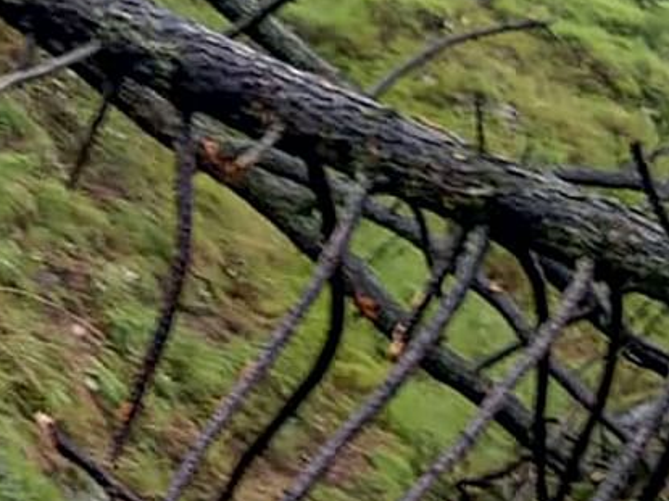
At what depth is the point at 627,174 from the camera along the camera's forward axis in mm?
6908

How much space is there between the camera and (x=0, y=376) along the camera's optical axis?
6.37 meters

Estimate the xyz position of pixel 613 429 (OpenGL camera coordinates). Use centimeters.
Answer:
(93, -60, -609)

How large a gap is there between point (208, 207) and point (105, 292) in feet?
7.08

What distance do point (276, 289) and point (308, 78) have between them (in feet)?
12.4

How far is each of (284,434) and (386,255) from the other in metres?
1.81

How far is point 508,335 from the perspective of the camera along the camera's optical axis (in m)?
10.7

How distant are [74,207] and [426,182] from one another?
10.9ft

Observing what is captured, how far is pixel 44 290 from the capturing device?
25.5ft

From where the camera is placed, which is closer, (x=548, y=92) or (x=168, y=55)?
(x=168, y=55)

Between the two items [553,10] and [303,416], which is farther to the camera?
[553,10]

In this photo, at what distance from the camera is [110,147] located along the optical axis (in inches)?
390

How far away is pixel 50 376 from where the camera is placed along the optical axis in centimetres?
685

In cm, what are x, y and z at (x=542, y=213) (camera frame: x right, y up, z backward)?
(66, 12, -580)

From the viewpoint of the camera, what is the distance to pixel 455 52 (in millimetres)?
15569

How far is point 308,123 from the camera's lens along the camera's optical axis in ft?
19.6

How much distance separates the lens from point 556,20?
16.5 metres

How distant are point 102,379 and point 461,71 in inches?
332

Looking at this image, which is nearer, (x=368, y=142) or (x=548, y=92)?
(x=368, y=142)

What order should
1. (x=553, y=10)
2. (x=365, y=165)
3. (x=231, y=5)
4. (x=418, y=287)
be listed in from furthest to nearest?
(x=553, y=10) → (x=418, y=287) → (x=231, y=5) → (x=365, y=165)

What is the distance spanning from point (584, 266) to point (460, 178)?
50 centimetres

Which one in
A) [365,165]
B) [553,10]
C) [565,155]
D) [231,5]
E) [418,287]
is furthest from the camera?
[553,10]

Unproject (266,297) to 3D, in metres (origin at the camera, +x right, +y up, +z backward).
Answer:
(-0.36, -0.25, -9.64)
